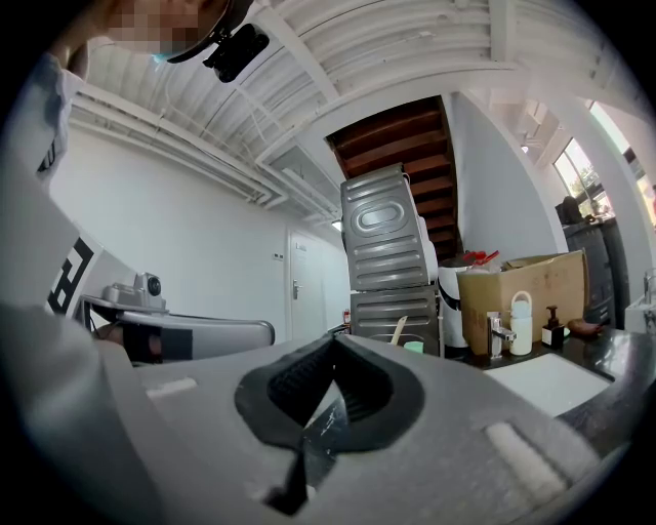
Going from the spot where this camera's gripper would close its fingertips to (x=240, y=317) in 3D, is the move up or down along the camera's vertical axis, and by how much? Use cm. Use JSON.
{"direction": "down", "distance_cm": 68.6}

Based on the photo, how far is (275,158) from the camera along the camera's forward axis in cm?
157.1

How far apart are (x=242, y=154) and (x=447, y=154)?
2489 millimetres

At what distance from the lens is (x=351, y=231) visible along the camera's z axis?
104.3 centimetres

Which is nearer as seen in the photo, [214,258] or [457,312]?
[457,312]

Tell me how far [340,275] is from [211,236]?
9.565 ft

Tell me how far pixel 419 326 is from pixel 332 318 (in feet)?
8.979

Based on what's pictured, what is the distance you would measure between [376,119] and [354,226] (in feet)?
4.420

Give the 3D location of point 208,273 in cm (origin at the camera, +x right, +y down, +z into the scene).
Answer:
(-140.2, 17.8, 148.4)

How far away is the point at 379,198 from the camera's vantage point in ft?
3.209

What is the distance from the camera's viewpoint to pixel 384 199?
3.153ft

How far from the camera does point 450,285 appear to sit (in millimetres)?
1223

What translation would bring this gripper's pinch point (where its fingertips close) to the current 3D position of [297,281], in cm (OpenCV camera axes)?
(-59.0, 36.0, 252.5)

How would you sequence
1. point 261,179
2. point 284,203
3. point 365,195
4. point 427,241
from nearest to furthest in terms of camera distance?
point 427,241 < point 365,195 < point 261,179 < point 284,203

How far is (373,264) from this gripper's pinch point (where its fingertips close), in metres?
0.864

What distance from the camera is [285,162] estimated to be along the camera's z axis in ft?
6.104

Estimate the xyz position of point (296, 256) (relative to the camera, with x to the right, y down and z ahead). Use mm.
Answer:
(-633, -14, 2724)

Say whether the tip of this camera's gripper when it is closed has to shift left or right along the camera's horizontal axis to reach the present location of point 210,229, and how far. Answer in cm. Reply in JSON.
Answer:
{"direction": "left", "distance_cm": 144.8}

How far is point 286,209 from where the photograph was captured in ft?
8.875

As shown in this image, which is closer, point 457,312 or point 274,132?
point 457,312

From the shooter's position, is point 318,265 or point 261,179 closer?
point 261,179

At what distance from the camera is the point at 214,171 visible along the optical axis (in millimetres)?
1485

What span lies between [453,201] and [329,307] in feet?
9.516

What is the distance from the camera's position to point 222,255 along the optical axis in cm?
165.7

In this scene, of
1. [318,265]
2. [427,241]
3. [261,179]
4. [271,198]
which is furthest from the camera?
[318,265]

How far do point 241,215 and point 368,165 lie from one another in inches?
70.17

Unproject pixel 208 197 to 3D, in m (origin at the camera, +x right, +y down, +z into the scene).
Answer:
(-1.541, -0.751, 1.563)
